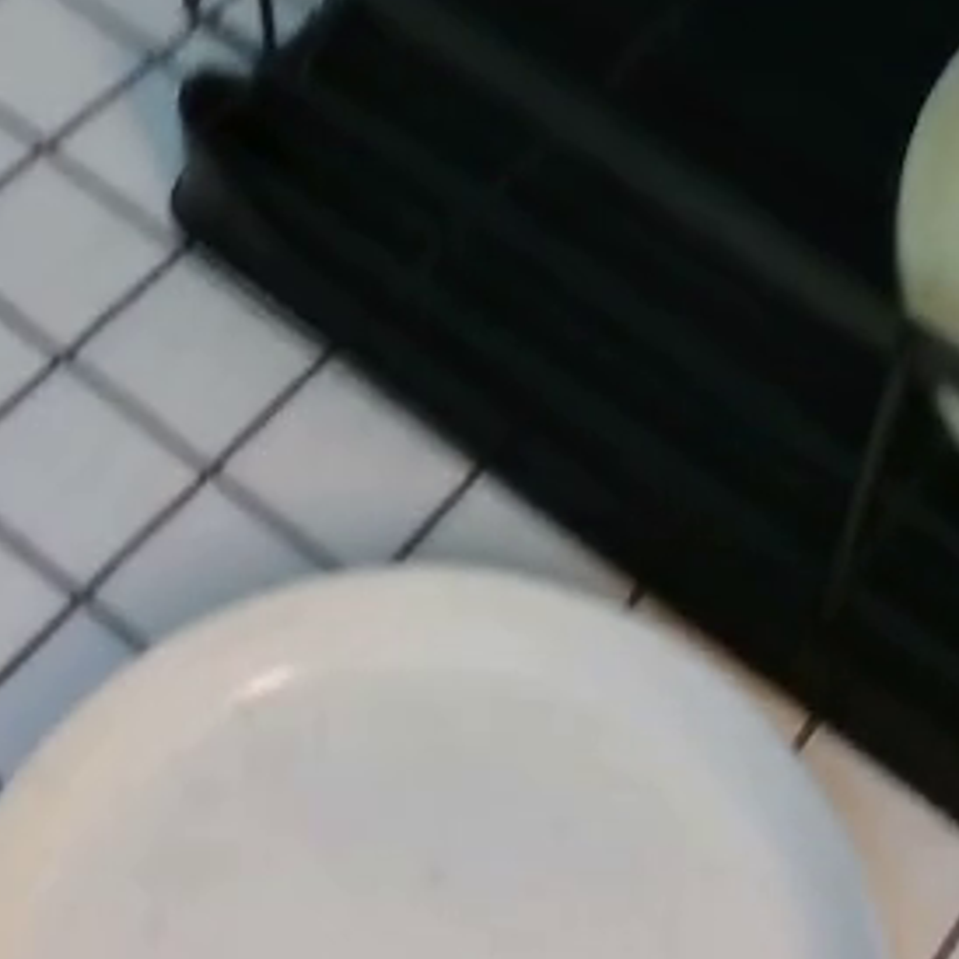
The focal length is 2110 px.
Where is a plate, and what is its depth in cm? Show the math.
Position in the image: (386, 789)
Opposite edges: (8, 792), (817, 792)
Size in pixels = 817 - 8 = 809 px
Real size ≈ 15.4 cm
Depth = focal length * real size / size in pixels = 2110 * 15.4 / 809 = 40.2 cm
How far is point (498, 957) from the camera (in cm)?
39.6
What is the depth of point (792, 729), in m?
0.432
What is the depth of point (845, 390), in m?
0.460
